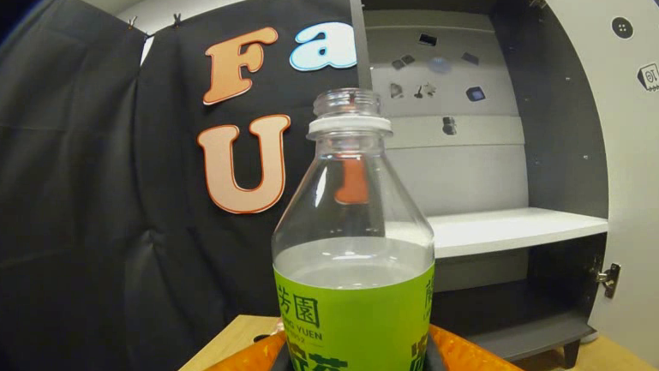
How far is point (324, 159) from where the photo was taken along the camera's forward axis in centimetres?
10.3

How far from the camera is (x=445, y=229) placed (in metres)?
0.382

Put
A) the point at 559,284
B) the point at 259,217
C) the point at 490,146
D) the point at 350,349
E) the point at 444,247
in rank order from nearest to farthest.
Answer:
the point at 350,349 < the point at 444,247 < the point at 559,284 < the point at 490,146 < the point at 259,217

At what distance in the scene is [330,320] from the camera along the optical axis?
79 millimetres

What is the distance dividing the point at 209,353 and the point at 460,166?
781 millimetres

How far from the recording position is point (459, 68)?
0.563m

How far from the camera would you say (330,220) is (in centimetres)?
9.1

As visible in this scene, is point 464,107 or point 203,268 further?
point 203,268

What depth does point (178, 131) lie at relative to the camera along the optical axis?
84.3 cm

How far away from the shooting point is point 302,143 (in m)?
0.770

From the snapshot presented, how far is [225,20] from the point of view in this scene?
2.768 feet

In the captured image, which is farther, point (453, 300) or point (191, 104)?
point (191, 104)

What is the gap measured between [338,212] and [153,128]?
39.38 inches

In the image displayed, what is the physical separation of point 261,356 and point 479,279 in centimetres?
55.8

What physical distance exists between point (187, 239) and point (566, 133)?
1.082 metres

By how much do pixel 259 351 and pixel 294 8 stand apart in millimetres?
1116

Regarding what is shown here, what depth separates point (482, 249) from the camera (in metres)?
0.263

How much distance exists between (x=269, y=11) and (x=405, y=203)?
3.588ft

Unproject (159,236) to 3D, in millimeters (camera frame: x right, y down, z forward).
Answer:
(-593, 187, 803)

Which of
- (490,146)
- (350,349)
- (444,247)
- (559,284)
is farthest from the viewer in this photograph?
(490,146)

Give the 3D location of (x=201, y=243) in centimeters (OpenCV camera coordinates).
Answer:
(-43.4, 21.3, 83.3)

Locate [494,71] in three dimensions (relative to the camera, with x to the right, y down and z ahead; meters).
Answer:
(0.403, -0.338, 0.545)
